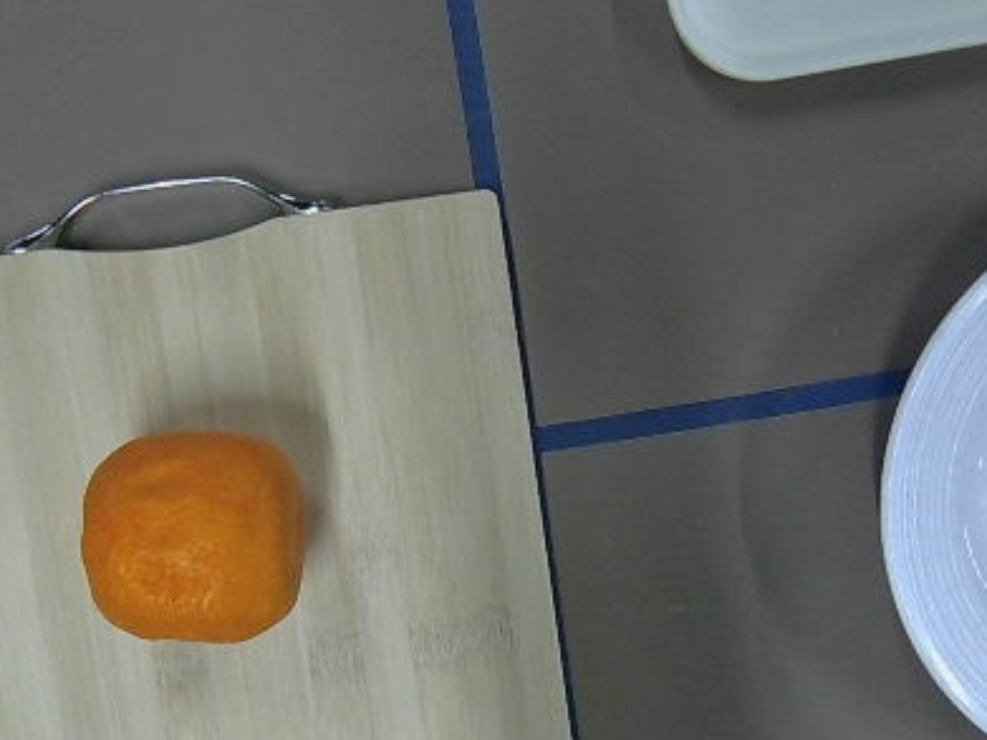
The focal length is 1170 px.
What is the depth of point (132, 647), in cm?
43.7
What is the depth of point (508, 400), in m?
0.43
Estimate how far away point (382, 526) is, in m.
0.44
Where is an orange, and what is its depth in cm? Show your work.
Pixel: (195, 513)
Edge pixels: (82, 537), (304, 537)
Apparent size = 304 - 82 = 222 px
True size ≈ 7.0 cm
Distance from the camera = focal length × true size / apparent size = 1170 × 7.0 / 222 = 36.9 cm
